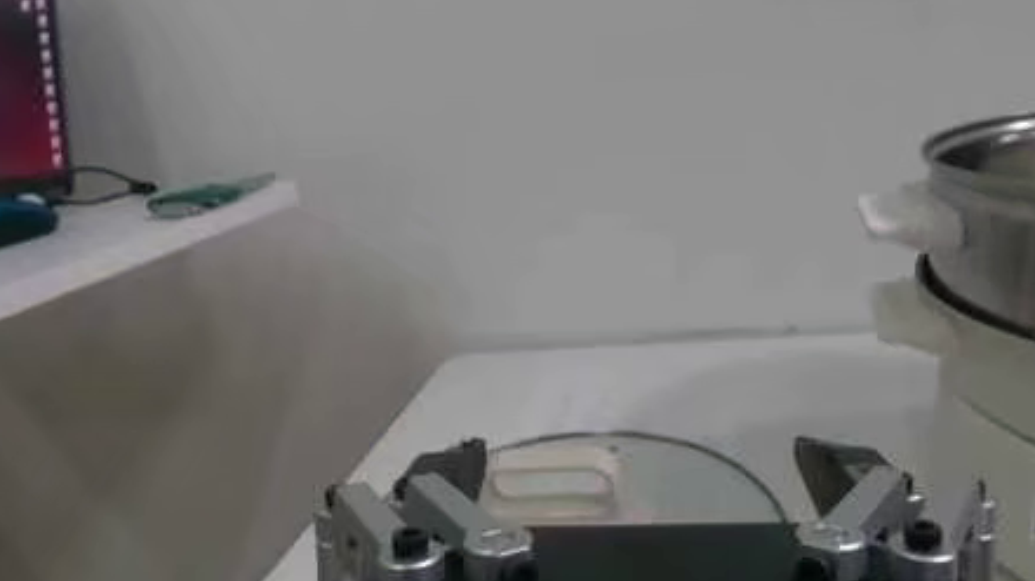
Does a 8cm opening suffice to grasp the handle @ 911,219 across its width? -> Yes.
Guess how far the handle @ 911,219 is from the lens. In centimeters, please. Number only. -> 39.4
